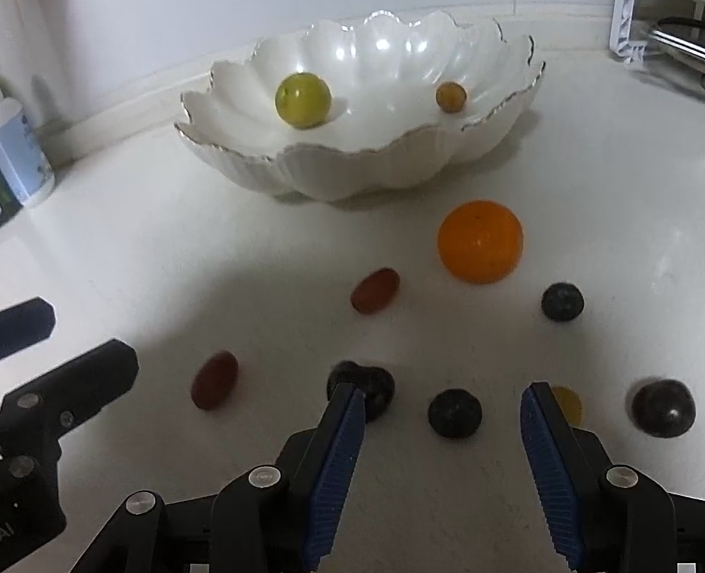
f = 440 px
- Give me the range from the camera to the spot at pixel [333, 183]. [centimetres]
- ~24.7 centimetres
- Any idea how far the spot at pixel [126, 472] is from the spot at pixel [333, 183] (centimetres)?
- ~19.7 centimetres
- Has the spot at pixel [328, 140] got more than 60 centimetres of space between it and the camera? Answer yes or no.
- no
- i need the depth for the spot at pixel [368, 370]
[centimetres]
- ~18.2 centimetres
- Give me the range from the camera to the spot at pixel [333, 167]. [centimetres]
- ~23.1 centimetres
- what depth is the spot at pixel [361, 478] at
[centimetres]
- ~17.3 centimetres
- Please determine how far apart the spot at pixel [368, 370] and the spot at pixel [361, 478] are. [centimetres]
- ~4.7 centimetres
- 40 centimetres — is the spot at pixel [126, 472] closer than that to the camera? Answer yes or no.
- yes
